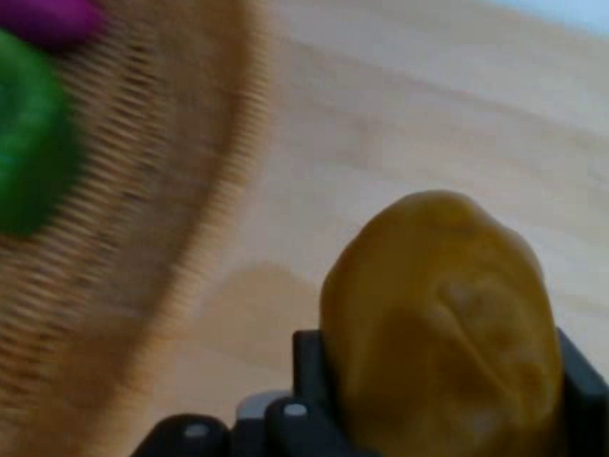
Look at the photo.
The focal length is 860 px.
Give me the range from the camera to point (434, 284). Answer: 152 mm
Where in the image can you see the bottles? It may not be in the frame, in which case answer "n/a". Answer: n/a
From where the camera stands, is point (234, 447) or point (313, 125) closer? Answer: point (234, 447)
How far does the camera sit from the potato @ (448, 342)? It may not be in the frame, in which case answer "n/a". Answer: 147 mm
